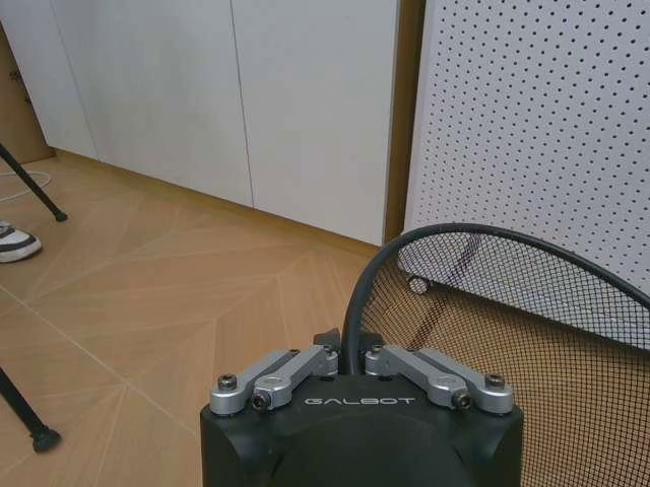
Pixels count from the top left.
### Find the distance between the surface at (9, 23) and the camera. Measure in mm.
About 1446 millimeters

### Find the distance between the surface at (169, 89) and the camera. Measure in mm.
About 1105 millimeters

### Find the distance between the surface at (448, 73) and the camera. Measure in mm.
About 649 millimeters

